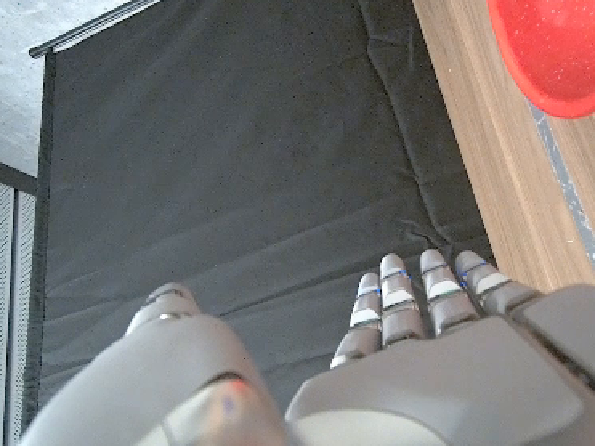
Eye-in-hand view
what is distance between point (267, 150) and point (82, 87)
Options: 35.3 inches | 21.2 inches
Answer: 21.2 inches
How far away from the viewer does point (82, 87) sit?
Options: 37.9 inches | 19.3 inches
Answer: 37.9 inches
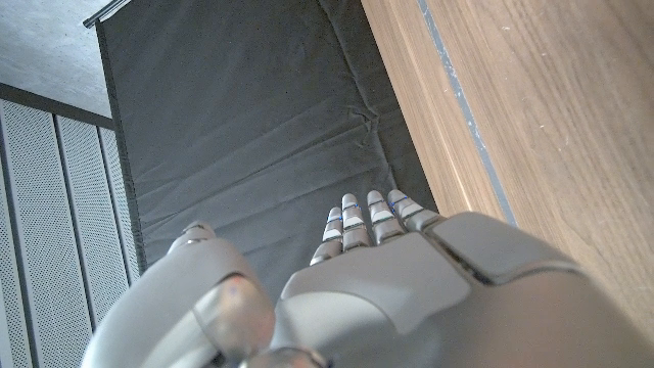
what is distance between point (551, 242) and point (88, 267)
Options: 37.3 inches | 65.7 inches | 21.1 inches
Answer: 65.7 inches
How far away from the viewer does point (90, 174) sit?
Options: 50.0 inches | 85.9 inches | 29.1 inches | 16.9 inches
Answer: 50.0 inches
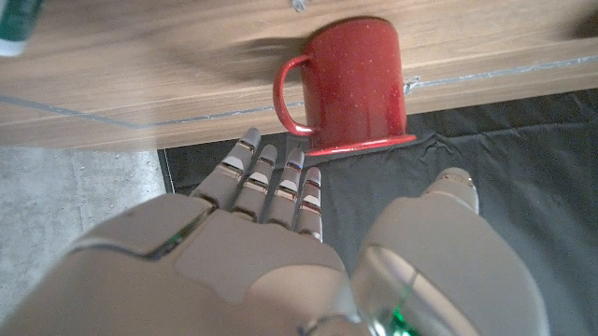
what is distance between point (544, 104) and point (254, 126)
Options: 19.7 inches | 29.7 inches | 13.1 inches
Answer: 29.7 inches
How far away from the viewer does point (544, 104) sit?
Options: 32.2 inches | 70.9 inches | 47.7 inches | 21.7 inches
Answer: 21.7 inches
